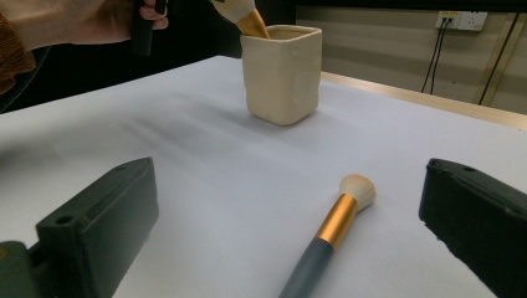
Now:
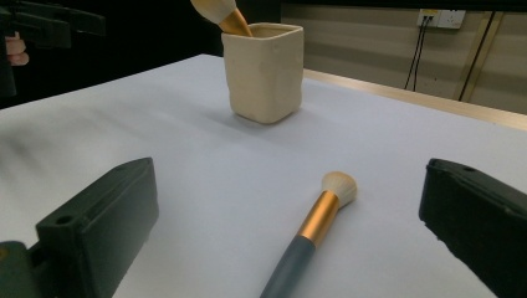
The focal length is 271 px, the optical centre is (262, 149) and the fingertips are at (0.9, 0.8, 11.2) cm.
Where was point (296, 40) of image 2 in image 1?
[314, 42]
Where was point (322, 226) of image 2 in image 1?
[341, 229]
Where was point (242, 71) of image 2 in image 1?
[261, 73]
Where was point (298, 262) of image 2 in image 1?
[317, 265]
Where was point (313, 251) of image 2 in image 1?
[332, 253]
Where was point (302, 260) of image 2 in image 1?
[321, 262]
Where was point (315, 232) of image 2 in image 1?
[333, 235]
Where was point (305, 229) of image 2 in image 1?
[323, 231]
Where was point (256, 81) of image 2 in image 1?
[274, 83]
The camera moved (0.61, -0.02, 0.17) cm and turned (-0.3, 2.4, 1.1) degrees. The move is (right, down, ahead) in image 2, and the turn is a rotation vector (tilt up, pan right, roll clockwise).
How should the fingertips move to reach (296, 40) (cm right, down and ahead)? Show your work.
In image 1: (314, 42)
Lens distortion: small
Without the rotation = (314, 42) rotated by (0.3, -2.4, -1.1) degrees = (300, 40)
Parallax in x = 300 - 296 = 4 px, too small to triangulate
Estimated depth: about 31.6 cm
Right of the camera = (x - centre x) * depth / focal length = (296 - 262) * 31.6 / 271 = 4.0 cm
Down from the camera = (y - centre y) * depth / focal length = (40 - 149) * 31.6 / 271 = -12.7 cm
From the fingertips = (right, down, depth) - fingertips = (4.0, -12.7, 31.6) - (0.9, 0.8, 11.2) = (3.1, -13.5, 20.4) cm
Would the fingertips close on that exact spot? no
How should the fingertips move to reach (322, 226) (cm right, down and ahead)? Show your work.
In image 1: (341, 229)
Lens distortion: small
Without the rotation = (341, 229) rotated by (0.3, -2.4, -1.1) degrees = (330, 225)
Parallax in x = 330 - 322 = 8 px, too small to triangulate
Estimated depth: about 19.2 cm
Right of the camera = (x - centre x) * depth / focal length = (322 - 262) * 19.2 / 271 = 4.3 cm
Down from the camera = (y - centre y) * depth / focal length = (226 - 149) * 19.2 / 271 = 5.5 cm
From the fingertips = (right, down, depth) - fingertips = (4.3, 5.5, 19.2) - (0.9, 0.8, 11.2) = (3.4, 4.7, 8.0) cm
Would the fingertips close on that exact spot? no
